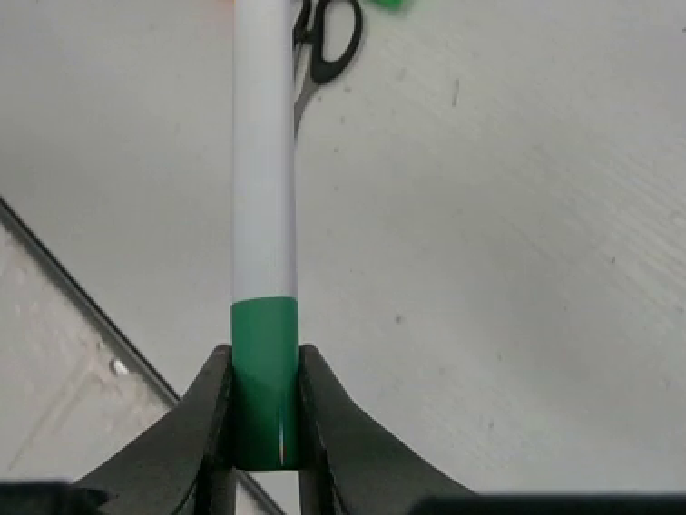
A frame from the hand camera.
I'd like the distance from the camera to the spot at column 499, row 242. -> 35 cm.
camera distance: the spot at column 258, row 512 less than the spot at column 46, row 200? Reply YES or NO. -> YES.
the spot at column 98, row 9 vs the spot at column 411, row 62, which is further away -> The spot at column 98, row 9.
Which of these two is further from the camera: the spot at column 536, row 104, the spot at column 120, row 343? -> The spot at column 120, row 343.
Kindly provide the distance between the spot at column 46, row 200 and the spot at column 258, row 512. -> 23 cm.
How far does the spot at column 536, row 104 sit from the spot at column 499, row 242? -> 7 cm.
